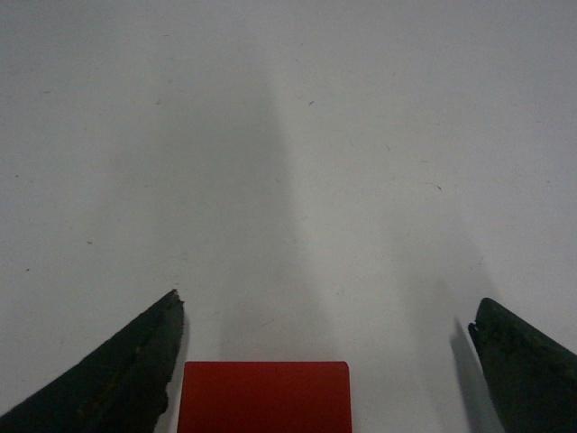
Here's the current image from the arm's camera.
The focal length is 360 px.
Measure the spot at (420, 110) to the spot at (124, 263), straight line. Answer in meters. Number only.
0.129

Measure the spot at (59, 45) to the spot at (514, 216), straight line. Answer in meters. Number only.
0.208

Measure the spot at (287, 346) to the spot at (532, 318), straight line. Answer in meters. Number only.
0.078

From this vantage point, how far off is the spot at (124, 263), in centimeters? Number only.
12.0

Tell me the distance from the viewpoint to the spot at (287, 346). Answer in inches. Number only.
4.3

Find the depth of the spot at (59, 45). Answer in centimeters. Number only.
16.5

